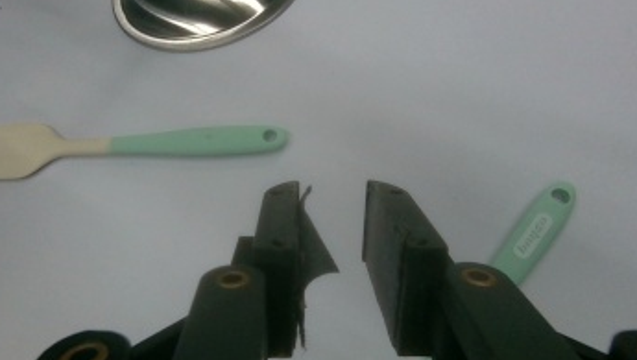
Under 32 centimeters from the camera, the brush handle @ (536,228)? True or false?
true
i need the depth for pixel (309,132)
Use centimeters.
about 23.1 centimeters
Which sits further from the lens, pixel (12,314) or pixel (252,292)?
pixel (12,314)
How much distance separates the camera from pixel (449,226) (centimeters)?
about 20.1 centimeters
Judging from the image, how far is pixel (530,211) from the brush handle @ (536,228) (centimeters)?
about 0.9 centimeters
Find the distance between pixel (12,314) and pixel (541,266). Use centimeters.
about 27.4 centimeters
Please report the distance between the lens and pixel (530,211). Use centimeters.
about 19.6 centimeters
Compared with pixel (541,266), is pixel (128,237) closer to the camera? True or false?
false
